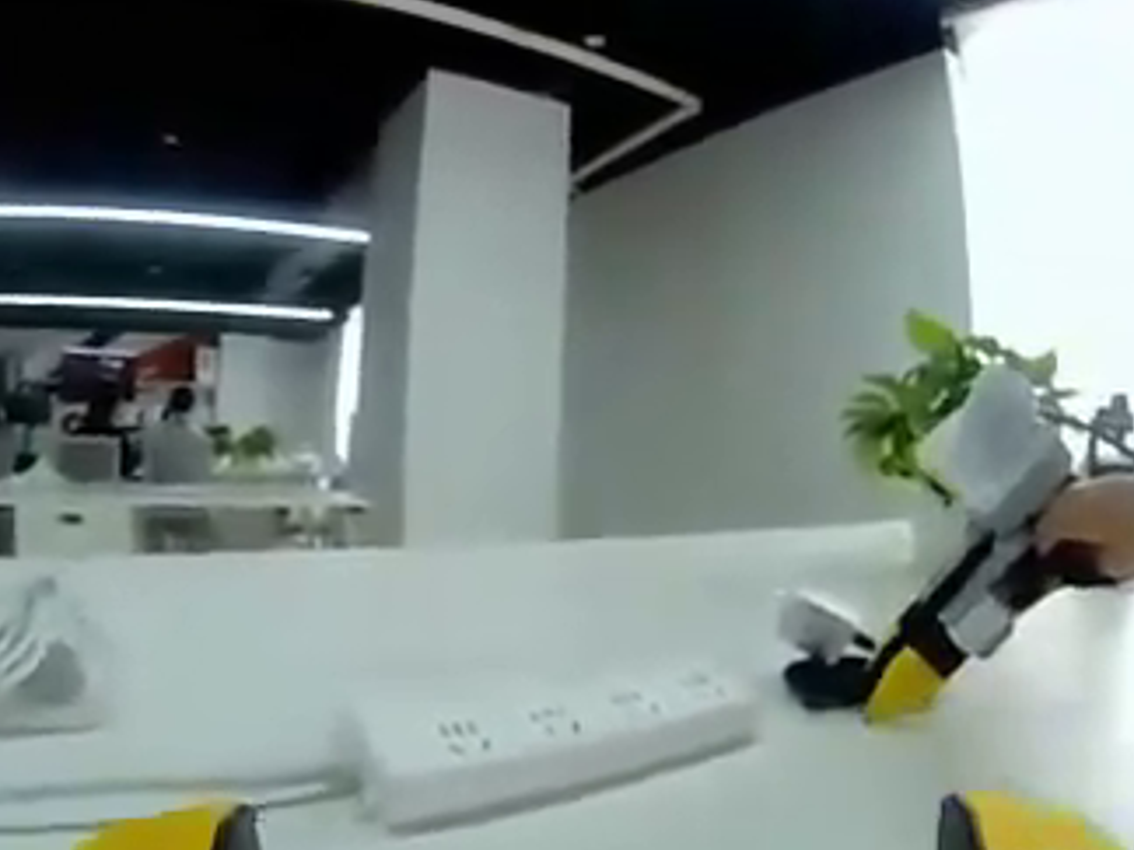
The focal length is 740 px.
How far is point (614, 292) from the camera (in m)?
4.028
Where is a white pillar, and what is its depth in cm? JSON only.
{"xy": [456, 435], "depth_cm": 286.2}
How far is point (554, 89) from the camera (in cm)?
318.4
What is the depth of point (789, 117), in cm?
299.0
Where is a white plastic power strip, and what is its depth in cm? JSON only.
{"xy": [502, 750], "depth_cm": 29.2}
